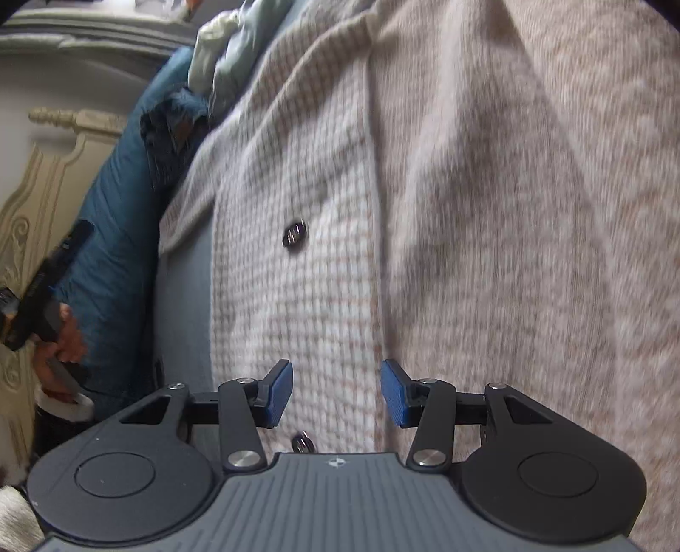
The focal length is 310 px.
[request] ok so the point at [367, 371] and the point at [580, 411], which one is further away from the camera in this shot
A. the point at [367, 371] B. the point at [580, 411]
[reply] A
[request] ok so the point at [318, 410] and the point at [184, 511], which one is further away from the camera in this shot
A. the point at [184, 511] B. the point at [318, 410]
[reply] B
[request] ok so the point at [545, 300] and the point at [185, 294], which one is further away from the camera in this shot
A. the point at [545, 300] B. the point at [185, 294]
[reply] B
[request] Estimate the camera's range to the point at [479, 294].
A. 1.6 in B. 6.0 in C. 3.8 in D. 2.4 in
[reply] B
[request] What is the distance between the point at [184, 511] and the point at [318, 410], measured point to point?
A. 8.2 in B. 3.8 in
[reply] A
